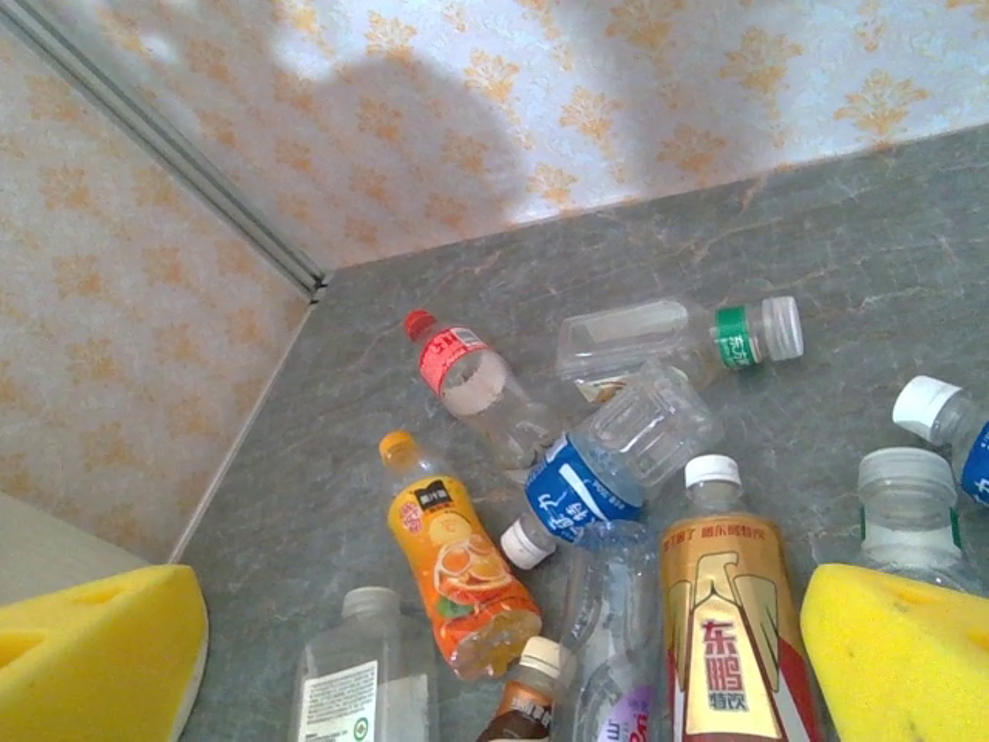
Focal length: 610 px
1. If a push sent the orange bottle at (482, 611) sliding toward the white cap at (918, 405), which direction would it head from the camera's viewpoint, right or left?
Right.
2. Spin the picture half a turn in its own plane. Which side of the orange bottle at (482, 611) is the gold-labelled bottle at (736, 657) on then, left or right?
Left.
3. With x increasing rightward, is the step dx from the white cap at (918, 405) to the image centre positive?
No.
